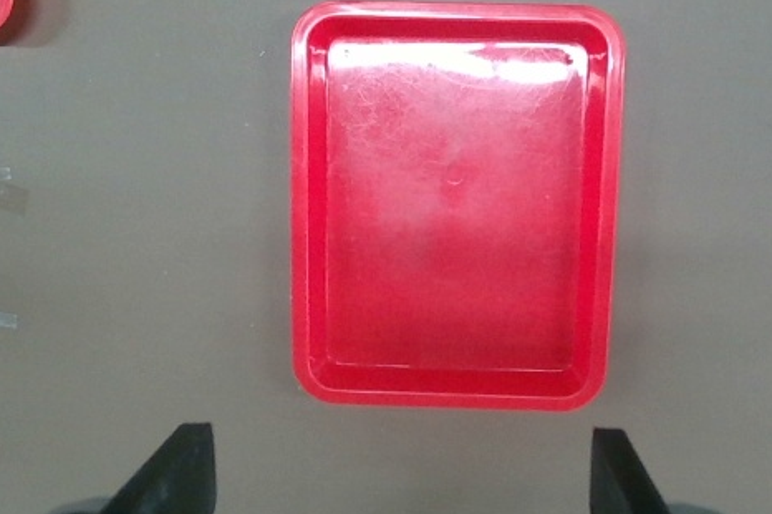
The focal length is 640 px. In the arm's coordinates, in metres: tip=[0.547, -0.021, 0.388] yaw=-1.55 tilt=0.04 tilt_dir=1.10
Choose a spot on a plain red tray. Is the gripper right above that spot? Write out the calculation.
Plain red tray: pixel (458, 224)
Where the gripper would land: (449, 233)
Error right in the picture ≈ 0.008 m
Error up in the picture ≈ 0.007 m
Picture right, in the arm's axes = (cos(yaw), sin(yaw)) = (cos(-1.55), sin(-1.55)) = (0.021, -1.000)
Picture up, in the arm's axes = (-sin(yaw), cos(yaw)) = (1.000, 0.021)
Move = error right × picture right + error up × picture up = 0.008 × (0.021, -1.000) + 0.007 × (1.000, 0.021) = (0.007, -0.008) m
New position = tip + move = (0.547, -0.021) + (0.007, -0.008) = (0.554, -0.029) m
Distance to move = √(0.007² + (-0.008)²) = 0.011 m
Lined up (within 0.02 m)? 0.011 < 0.02, so yes
